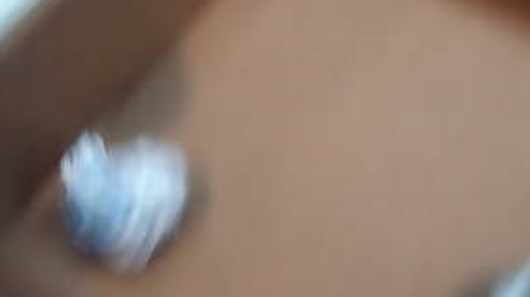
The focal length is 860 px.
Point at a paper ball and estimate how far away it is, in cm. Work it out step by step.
Pixel: (123, 192)
Opposite edges: (65, 197), (182, 209)
Span in pixels = √((182 − 65)² + (209 − 197)²) = 118 px
Physical span ≈ 3.4 cm
Depth = focal length × physical span ÷ span in pixels = 860 × 3.4 ÷ 118 = 24.8 cm
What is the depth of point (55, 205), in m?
0.285
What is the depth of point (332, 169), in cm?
27.3
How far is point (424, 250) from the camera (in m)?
0.256
